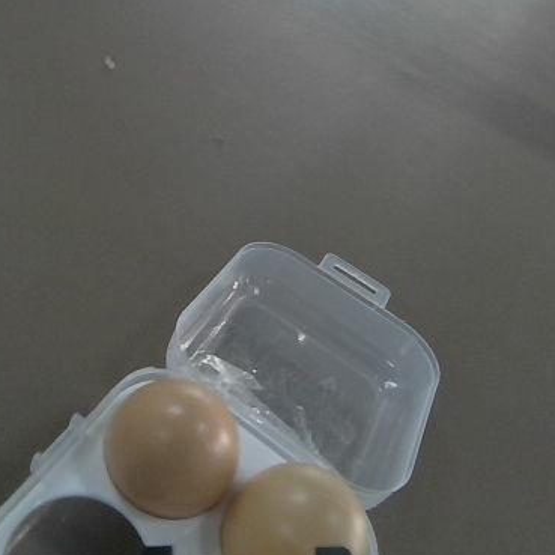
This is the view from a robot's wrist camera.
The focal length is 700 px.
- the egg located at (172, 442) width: 41 mm.
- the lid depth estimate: 323 mm.
